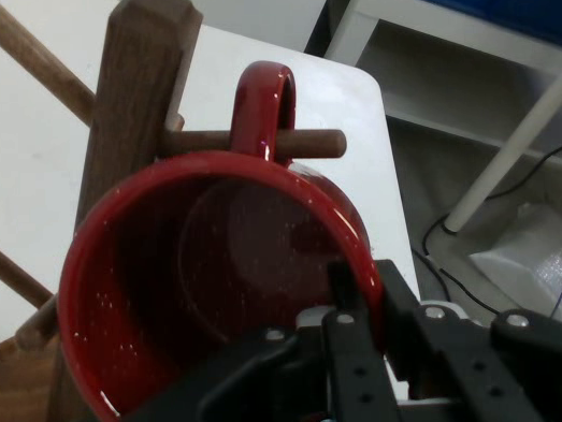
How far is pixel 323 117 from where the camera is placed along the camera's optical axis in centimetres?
69.8

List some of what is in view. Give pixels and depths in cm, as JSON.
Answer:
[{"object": "red mug", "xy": [206, 275], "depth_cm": 24.9}]

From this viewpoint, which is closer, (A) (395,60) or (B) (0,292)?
(B) (0,292)

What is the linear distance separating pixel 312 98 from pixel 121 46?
526mm

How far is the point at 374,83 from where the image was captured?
77.3 centimetres

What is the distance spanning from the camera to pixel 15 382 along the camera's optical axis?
1.295 feet

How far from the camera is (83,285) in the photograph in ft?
0.645

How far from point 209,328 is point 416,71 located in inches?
51.03

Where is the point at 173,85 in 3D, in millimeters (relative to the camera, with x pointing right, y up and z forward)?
(-34, 40, 207)

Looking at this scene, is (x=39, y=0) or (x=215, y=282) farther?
(x=39, y=0)

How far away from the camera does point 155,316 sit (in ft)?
0.790

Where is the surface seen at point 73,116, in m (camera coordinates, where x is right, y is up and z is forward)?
(-0.183, 0.084, 0.572)

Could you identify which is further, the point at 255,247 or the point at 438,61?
the point at 438,61

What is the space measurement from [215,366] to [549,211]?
59.30 inches

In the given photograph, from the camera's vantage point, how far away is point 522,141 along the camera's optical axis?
128.0 cm

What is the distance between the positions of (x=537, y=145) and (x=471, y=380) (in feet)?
4.758

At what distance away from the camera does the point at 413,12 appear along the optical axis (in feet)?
3.800

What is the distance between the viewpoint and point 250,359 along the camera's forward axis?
13.8 centimetres
